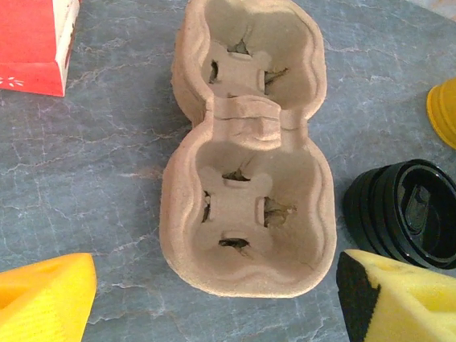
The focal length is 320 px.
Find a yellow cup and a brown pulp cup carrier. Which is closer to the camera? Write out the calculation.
Yellow cup: at (449, 100), depth ≈ 37.8 cm
Brown pulp cup carrier: at (248, 218), depth ≈ 22.8 cm
Compare the depths: 22.8 < 37.8
Closer: brown pulp cup carrier
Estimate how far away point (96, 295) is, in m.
0.215
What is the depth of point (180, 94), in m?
0.218
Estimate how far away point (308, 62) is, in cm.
23.4
